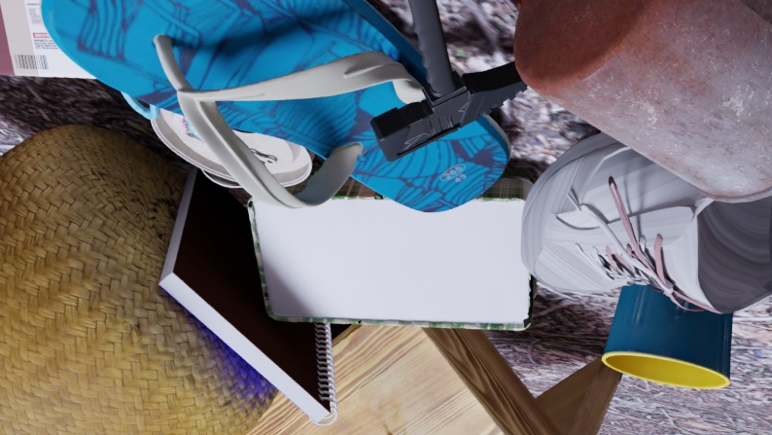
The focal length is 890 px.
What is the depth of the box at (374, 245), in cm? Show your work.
Endpoints: (257, 261), (521, 255)
Actual span ≈ 19.3 cm
Span in pixels = √((521 - 257)² + (261 - 255)²) = 264 px
Distance from the camera = focal length × actual span / span in pixels = 890 × 19.3 / 264 = 65.1 cm
